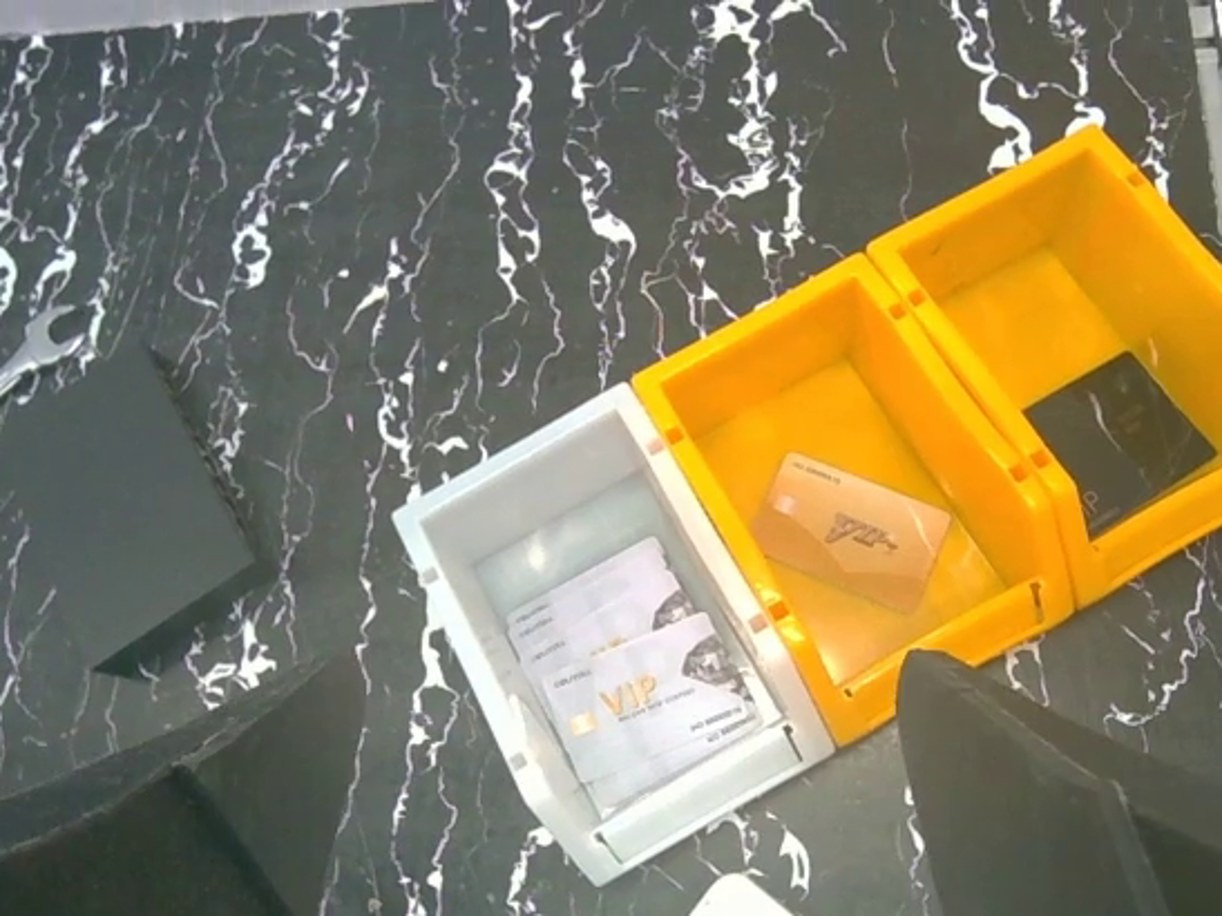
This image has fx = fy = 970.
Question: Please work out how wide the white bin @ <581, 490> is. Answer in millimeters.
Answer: Approximately 119 millimeters.

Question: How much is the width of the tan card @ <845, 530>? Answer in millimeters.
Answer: Roughly 53 millimeters.

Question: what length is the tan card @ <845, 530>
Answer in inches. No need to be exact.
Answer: Roughly 3 inches at its longest.

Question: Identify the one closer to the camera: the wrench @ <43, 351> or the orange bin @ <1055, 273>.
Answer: The orange bin is closest.

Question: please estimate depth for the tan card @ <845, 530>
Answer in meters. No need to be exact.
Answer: The tan card @ <845, 530> sits about 0.47 meters away.

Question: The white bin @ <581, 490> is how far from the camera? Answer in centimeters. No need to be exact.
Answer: The camera is 48 centimeters from the white bin @ <581, 490>.

